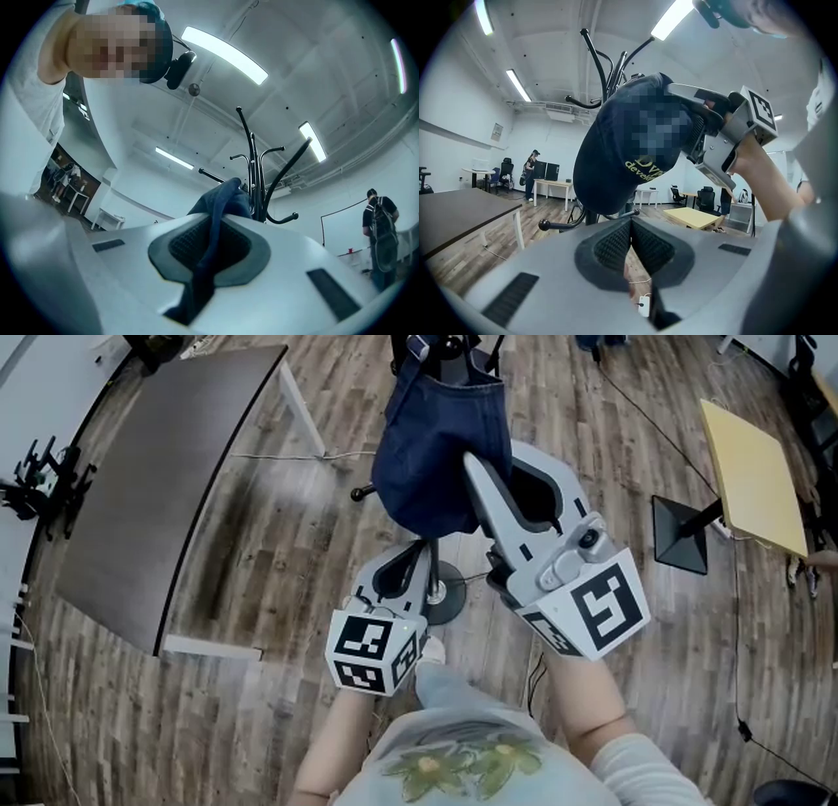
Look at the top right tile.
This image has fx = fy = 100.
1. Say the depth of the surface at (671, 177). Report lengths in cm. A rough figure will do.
About 447 cm from the camera.
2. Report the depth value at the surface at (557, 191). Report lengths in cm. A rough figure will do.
That's 298 cm.
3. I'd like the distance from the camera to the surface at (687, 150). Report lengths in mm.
Maybe 157 mm.
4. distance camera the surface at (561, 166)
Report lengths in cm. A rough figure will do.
Roughly 306 cm from the viewpoint.
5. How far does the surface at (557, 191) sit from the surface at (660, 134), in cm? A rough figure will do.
I get 392 cm.
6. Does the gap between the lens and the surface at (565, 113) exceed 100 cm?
yep
